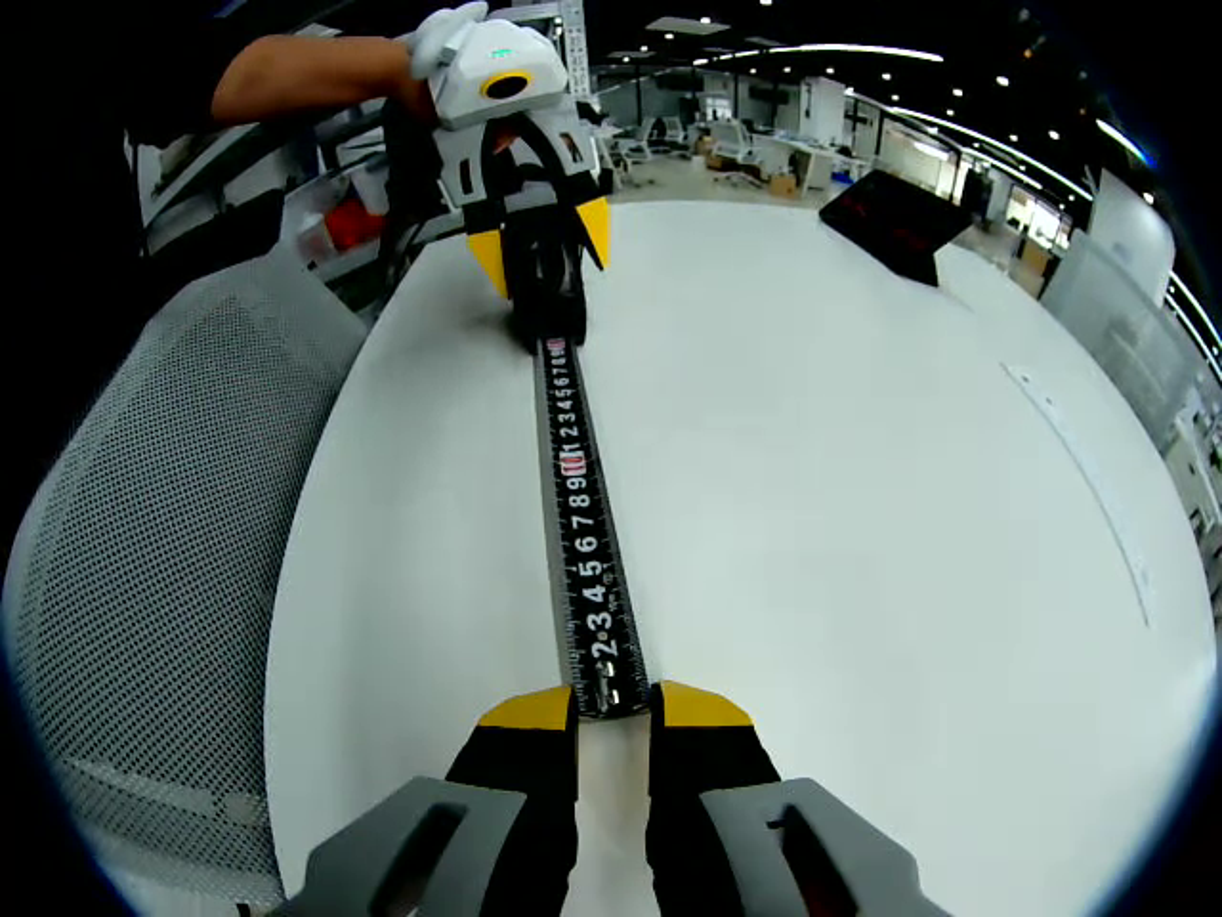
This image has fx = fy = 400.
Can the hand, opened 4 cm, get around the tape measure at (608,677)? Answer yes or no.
yes
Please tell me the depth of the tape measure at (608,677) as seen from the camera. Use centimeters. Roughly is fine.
around 12 cm
